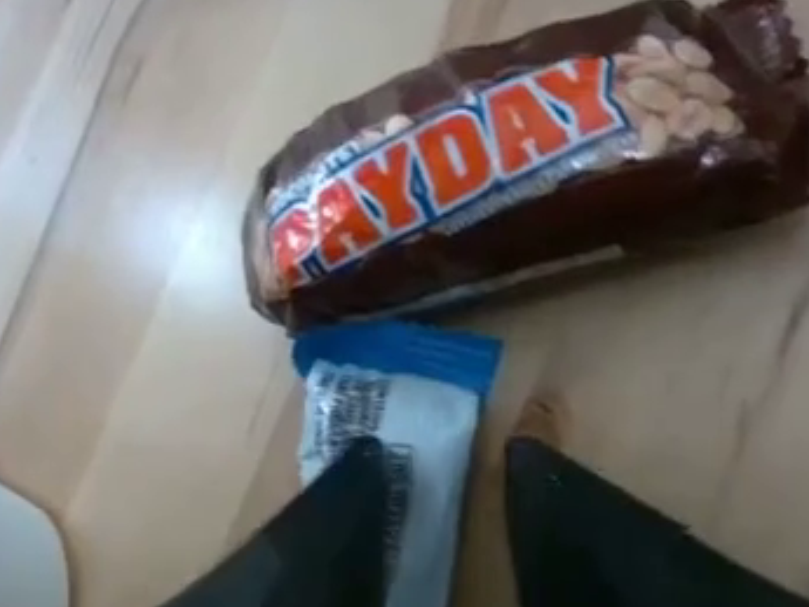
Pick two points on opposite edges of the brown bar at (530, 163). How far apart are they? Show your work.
Actual span: about 3.3 cm
Opposite edges: (499, 45), (558, 270)
Apparent span = sqrt((558 - 499)^2 + (270 - 45)^2) = 233 px
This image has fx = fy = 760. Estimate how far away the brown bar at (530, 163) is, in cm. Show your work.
Distance = focal length * actual span / apparent span = 760 * 3.3 / 233 = 10.8 cm
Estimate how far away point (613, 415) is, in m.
0.11
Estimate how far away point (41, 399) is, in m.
0.18
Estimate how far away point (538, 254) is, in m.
0.11
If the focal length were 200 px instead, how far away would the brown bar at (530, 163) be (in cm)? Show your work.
Distance = focal length * actual span / apparent span = 200 * 3.3 / 233 = 2.8 cm
